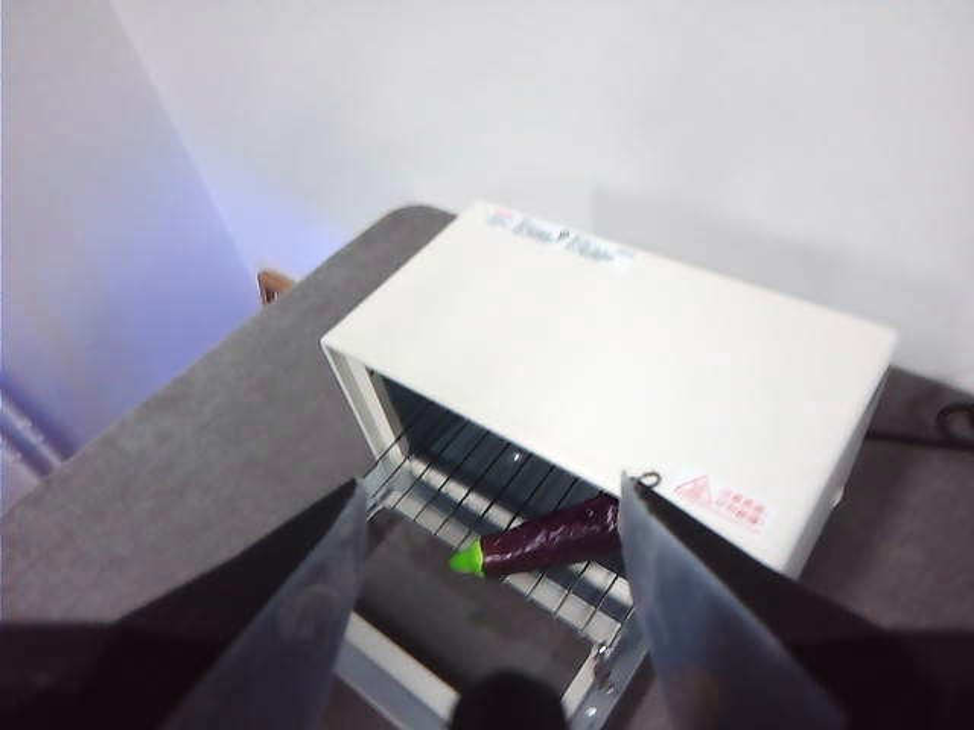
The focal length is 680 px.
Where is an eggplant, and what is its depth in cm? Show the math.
Pixel: (556, 536)
Edges: (529, 520), (546, 569)
Size in the image = sqrt((546 - 529)^2 + (569 - 520)^2) = 52 px
Physical size ≈ 3.6 cm
Depth = focal length * physical size / size in the image = 680 * 3.6 / 52 = 47.1 cm
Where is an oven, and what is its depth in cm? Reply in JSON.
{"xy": [639, 336], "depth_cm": 47.8}
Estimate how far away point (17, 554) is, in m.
0.67
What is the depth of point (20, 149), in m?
1.08
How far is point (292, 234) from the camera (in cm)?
126.4
